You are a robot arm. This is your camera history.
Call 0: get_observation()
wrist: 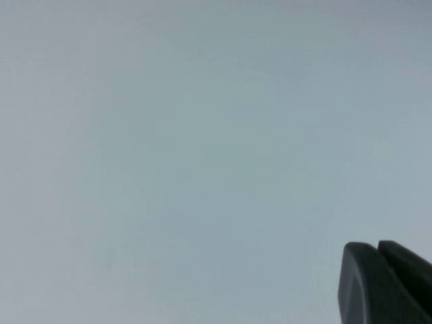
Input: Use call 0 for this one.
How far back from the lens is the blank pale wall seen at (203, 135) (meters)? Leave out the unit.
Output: 0.411
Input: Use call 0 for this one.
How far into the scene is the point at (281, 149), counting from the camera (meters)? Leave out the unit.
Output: 0.407
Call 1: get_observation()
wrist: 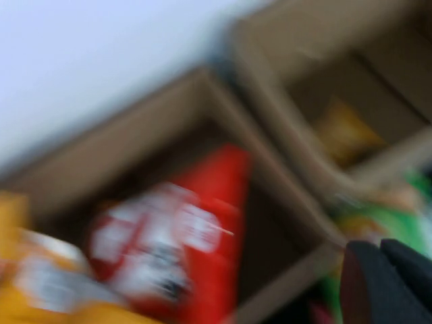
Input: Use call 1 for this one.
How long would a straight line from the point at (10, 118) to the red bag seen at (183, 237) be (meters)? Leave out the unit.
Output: 0.166
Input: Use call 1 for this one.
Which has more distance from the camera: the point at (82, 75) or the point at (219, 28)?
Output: point at (219, 28)
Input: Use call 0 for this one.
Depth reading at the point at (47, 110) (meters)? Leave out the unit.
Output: 0.418
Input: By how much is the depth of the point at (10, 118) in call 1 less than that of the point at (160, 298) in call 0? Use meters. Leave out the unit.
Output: 0.079
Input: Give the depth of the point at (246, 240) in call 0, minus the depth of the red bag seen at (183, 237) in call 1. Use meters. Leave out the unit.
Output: 0.082
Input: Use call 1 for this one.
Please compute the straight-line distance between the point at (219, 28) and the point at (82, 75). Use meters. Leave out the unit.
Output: 0.134
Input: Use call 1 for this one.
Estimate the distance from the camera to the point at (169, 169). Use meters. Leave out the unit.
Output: 0.456
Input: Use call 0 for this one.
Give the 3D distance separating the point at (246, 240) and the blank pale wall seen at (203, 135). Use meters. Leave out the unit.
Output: 0.114
